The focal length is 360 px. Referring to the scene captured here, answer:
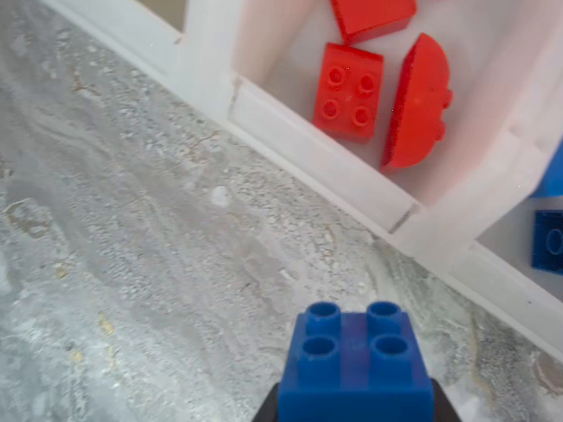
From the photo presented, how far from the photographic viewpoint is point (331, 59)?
18.0 cm

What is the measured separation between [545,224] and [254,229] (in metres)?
0.162

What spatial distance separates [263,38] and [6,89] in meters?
0.141

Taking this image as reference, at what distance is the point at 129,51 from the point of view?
0.579 feet

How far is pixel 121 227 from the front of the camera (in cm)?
21.0

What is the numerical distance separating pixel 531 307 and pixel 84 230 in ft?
0.734

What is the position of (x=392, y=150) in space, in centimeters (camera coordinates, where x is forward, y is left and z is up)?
(16.9, -5.4, 2.7)

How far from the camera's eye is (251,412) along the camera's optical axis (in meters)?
0.203

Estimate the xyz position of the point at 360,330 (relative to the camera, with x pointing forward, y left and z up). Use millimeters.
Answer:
(98, -22, -30)

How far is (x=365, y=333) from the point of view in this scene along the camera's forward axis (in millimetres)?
95

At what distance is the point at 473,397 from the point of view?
0.634ft

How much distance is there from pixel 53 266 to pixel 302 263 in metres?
0.124

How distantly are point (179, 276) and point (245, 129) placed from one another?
0.277 feet

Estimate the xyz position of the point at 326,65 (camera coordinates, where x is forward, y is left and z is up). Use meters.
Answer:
(0.180, -0.024, 0.069)

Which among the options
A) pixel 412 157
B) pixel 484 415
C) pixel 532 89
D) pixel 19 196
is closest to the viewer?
pixel 532 89

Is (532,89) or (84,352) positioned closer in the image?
(532,89)

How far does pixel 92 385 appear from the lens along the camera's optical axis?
21.0 centimetres

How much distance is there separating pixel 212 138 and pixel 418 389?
0.165 metres

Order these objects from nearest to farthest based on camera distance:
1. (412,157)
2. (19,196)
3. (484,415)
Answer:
(412,157) < (484,415) < (19,196)

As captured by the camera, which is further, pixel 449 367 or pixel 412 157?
pixel 449 367

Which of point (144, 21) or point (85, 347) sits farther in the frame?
point (85, 347)

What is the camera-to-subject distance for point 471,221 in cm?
13.7

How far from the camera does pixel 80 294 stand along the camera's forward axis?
21.1 cm
